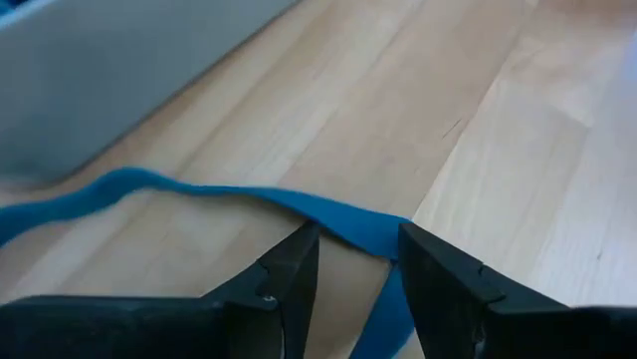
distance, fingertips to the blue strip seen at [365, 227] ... 0.007 m
